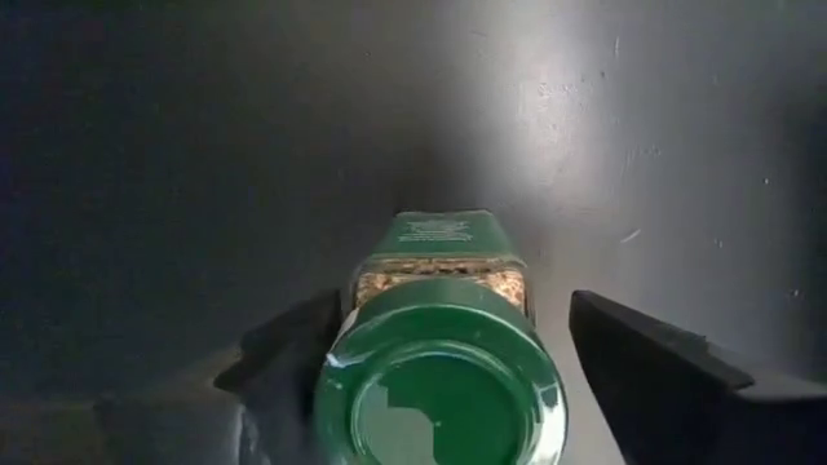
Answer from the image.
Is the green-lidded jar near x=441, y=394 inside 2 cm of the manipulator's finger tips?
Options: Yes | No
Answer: No
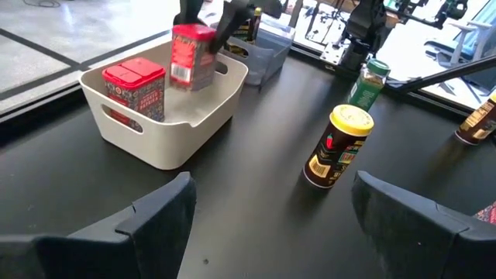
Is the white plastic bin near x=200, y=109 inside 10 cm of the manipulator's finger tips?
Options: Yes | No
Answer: No
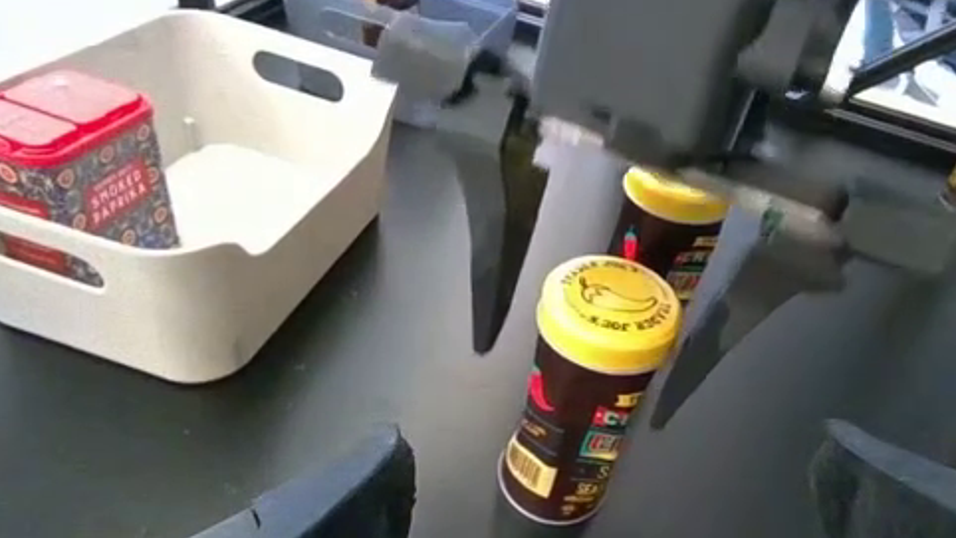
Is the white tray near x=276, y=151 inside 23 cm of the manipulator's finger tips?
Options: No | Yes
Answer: No
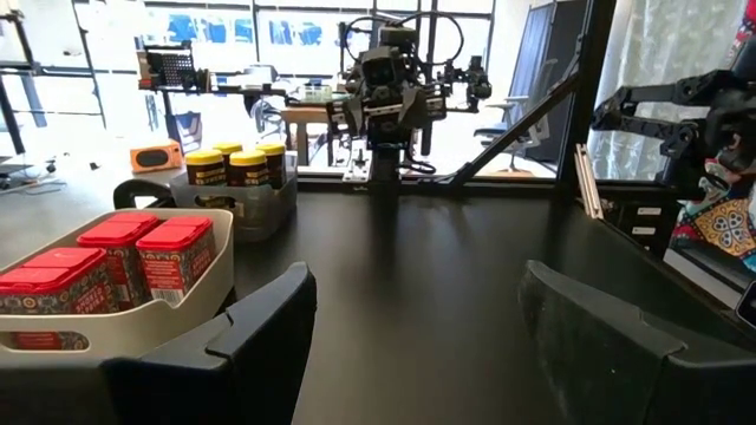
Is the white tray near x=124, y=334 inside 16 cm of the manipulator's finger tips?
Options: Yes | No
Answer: No
